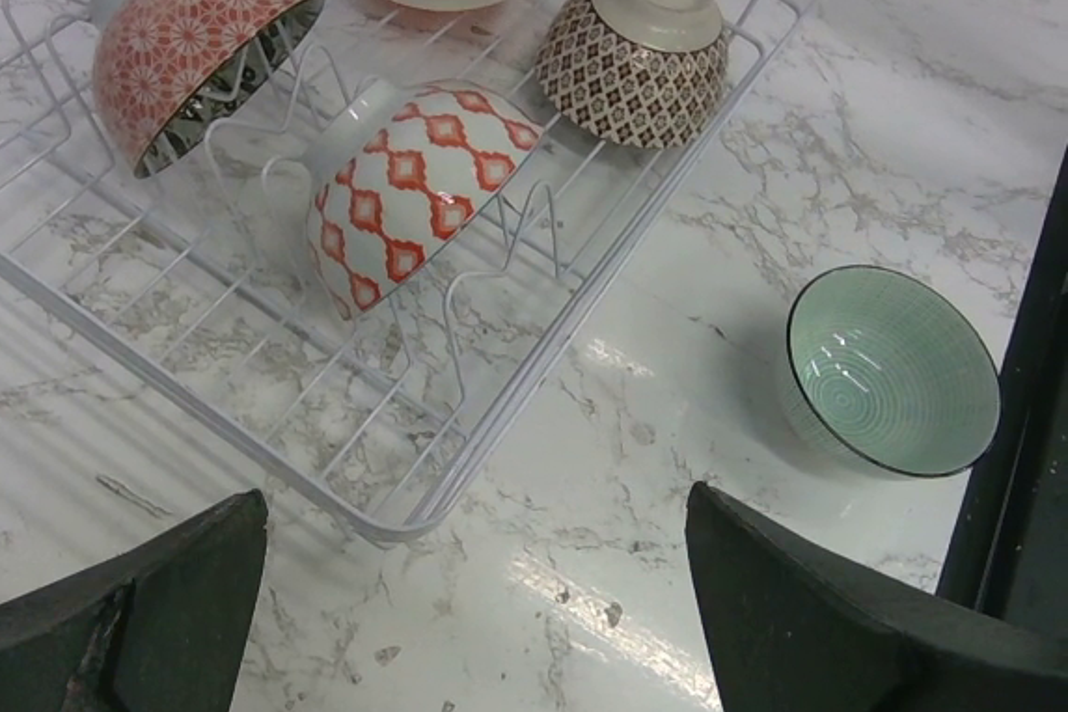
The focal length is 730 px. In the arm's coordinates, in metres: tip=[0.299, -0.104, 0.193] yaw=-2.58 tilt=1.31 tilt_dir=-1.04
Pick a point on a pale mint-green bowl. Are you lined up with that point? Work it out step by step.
Pale mint-green bowl: at (888, 377)
Where the gripper would land if lowered straight down: (428, 635)
Gap right in the image ≈ 0.239 m
Gap up in the image ≈ 0.134 m
Image right, in the arm's axes = (cos(yaw), sin(yaw)) = (cos(-2.58), sin(-2.58)) = (-0.846, -0.533)
Image up, in the arm's axes = (-sin(yaw), cos(yaw)) = (0.533, -0.846)
Move = gap right × image right + gap up × image up = 0.239 × (-0.846, -0.533) + 0.134 × (0.533, -0.846) = (-0.131, -0.241) m
Target = tip + move = (0.299, -0.104) + (-0.131, -0.241) = (0.168, -0.345) m
Distance to move = √((-0.131)² + (-0.241)²) = 0.274 m
Lined up (within 0.02 m)? 0.274 ≥ 0.02, so no
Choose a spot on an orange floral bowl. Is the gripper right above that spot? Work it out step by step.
Orange floral bowl: at (200, 36)
Where the gripper would land if lowered straight down: (428, 635)
Gap right in the image ≈ -0.099 m
Gap up in the image ≈ 0.200 m
Image right, in the arm's axes = (cos(yaw), sin(yaw)) = (cos(-2.58), sin(-2.58)) = (-0.846, -0.533)
Image up, in the arm's axes = (-sin(yaw), cos(yaw)) = (0.533, -0.846)
Move = gap right × image right + gap up × image up = -0.099 × (-0.846, -0.533) + 0.200 × (0.533, -0.846) = (0.190, -0.116) m
Target = tip + move = (0.299, -0.104) + (0.190, -0.116) = (0.489, -0.220) m
Distance to move = √(0.190² + (-0.116)²) = 0.223 m
Lined up (within 0.02 m)? 0.223 ≥ 0.02, so no
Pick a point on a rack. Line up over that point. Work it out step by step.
Rack: at (379, 412)
Where the gripper would land if lowered straight down: (428, 635)
Gap right in the image ≈ -0.027 m
Gap up in the image ≈ 0.103 m
Image right, in the arm's axes = (cos(yaw), sin(yaw)) = (cos(-2.58), sin(-2.58)) = (-0.846, -0.533)
Image up, in the arm's axes = (-sin(yaw), cos(yaw)) = (0.533, -0.846)
Move = gap right × image right + gap up × image up = -0.027 × (-0.846, -0.533) + 0.103 × (0.533, -0.846) = (0.078, -0.073) m
Target = tip + move = (0.299, -0.104) + (0.078, -0.073) = (0.377, -0.177) m
Distance to move = √(0.078² + (-0.073)²) = 0.107 m
Lined up before moving (within 0.02 m)? 0.107 ≥ 0.02, so no
